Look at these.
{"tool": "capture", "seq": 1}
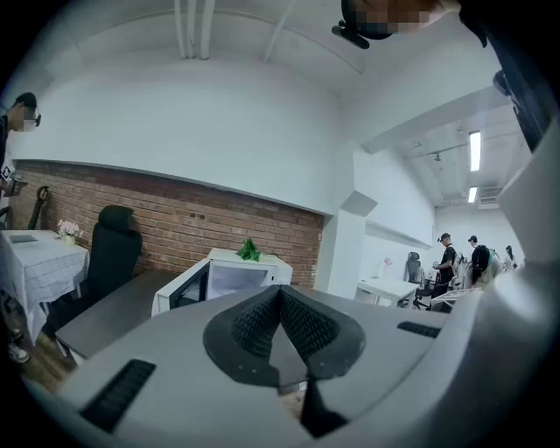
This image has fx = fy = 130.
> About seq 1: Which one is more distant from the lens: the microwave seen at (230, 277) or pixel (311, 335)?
microwave seen at (230, 277)
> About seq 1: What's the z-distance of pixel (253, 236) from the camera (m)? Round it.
1.02
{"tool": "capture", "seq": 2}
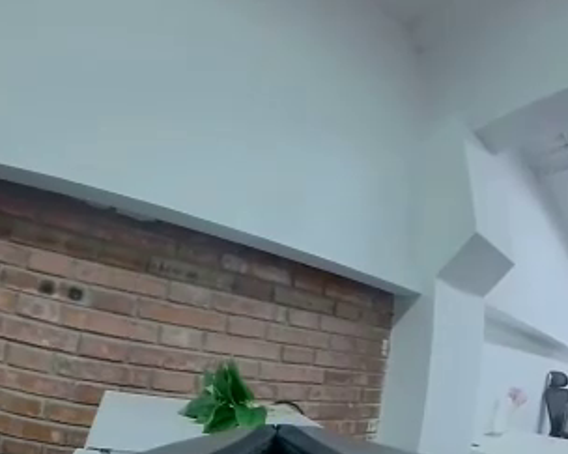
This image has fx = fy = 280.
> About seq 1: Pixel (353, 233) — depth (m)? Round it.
1.20
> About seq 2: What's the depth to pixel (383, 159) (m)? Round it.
1.06
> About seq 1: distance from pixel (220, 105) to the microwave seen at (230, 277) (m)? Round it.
1.31
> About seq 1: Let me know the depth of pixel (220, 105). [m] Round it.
0.79
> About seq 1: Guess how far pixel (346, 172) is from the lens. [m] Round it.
1.10
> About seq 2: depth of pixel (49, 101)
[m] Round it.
0.54
